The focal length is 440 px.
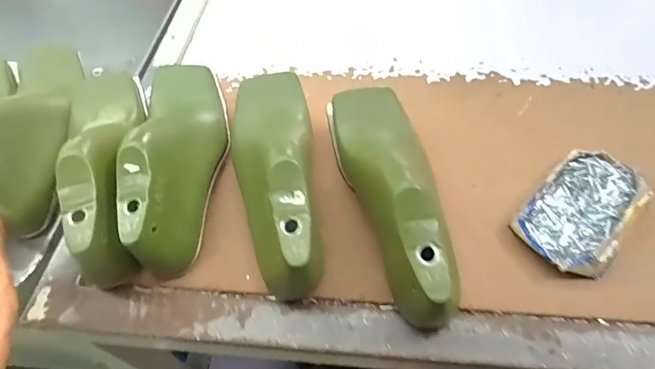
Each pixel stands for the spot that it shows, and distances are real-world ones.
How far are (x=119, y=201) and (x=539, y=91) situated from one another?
0.45 metres

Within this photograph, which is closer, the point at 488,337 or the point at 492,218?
the point at 488,337

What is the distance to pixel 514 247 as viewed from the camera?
389 millimetres

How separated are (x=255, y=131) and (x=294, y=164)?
0.396ft

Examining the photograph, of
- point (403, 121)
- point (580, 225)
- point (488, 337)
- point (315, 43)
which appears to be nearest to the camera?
point (488, 337)

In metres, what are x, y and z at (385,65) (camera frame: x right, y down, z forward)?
(0.072, -0.148, 0.548)

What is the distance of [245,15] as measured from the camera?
639 mm

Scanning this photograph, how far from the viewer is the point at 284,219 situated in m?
0.33

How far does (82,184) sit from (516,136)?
0.43 metres

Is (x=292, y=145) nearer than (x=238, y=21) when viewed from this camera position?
Yes

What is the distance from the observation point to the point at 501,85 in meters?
0.51

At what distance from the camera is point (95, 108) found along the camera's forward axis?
0.47 metres

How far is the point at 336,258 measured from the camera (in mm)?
402

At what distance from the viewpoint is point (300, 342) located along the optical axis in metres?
0.36

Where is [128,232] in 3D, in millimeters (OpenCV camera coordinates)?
(-155, 37, 341)

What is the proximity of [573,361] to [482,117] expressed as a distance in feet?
0.87

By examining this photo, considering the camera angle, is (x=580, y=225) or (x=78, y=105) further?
(x=78, y=105)

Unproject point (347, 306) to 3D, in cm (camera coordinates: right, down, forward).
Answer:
(1.8, 10.5, 37.9)

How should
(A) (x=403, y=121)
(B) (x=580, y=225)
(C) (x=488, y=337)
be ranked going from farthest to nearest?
(A) (x=403, y=121)
(B) (x=580, y=225)
(C) (x=488, y=337)

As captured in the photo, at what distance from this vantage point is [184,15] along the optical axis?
2.117 feet

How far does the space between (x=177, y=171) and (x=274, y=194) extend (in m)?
0.11

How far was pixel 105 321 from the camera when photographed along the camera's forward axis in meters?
0.38

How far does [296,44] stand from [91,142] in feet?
0.98
